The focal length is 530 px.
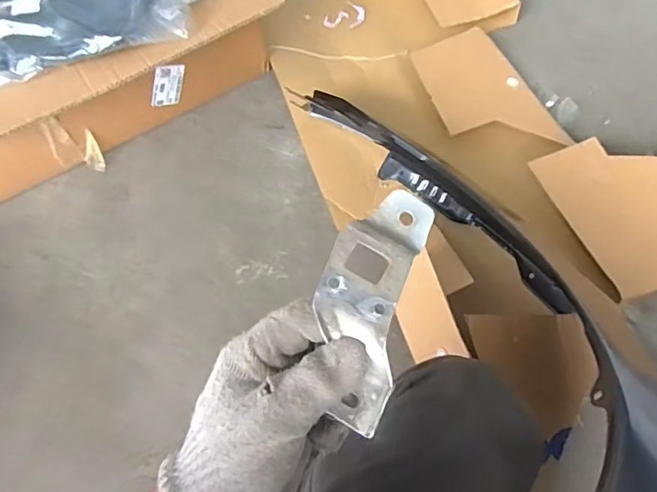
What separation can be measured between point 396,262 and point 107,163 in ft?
2.970

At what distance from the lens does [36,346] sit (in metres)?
0.890

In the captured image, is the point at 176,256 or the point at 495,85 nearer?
the point at 176,256

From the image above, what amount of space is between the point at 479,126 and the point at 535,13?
386mm

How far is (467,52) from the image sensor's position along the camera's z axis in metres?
1.097

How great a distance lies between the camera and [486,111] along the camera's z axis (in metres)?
1.023

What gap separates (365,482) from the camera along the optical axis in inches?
15.85

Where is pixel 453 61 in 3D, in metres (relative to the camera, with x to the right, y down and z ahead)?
(0.256, -0.378, 1.085)

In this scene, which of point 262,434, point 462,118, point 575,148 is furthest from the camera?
point 462,118

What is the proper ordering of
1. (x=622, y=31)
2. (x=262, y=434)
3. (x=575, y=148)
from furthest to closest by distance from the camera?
(x=622, y=31) → (x=575, y=148) → (x=262, y=434)

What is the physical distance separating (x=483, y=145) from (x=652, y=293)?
38.2 cm

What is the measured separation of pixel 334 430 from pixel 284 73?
3.093 feet

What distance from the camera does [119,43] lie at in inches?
31.90

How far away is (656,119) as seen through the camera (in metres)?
0.988

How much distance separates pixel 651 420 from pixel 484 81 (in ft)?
2.535

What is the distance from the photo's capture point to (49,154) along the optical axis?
98.8cm

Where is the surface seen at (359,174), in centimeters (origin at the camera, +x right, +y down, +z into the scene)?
(5.8, -13.5, 100.0)

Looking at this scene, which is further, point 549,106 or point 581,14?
point 581,14

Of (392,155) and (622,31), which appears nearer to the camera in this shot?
(392,155)

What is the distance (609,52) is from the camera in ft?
3.601

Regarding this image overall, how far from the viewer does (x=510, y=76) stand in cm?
105.9

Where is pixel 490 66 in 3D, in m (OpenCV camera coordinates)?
(0.331, -0.366, 1.076)

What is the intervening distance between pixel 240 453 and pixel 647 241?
83.3 cm
